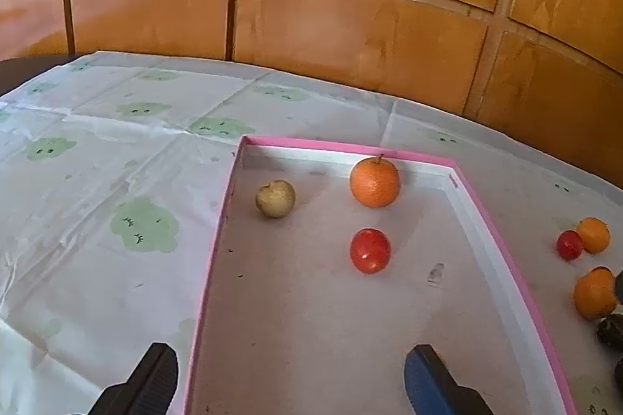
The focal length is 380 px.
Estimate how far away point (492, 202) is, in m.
0.330
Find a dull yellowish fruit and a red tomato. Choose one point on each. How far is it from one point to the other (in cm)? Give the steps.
Dull yellowish fruit: pixel (275, 198), depth ≈ 25.4 cm
Red tomato: pixel (369, 251), depth ≈ 22.6 cm
Gap in the image plane ≈ 6.7 cm
Depth gap = 25.4 − 22.6 = 2.8 cm
Distance = √(gap in the image plane² + depth gap²) = √(6.7² + 2.8²) = 7.3 cm
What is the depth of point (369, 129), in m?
0.402
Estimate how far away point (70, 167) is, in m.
0.304
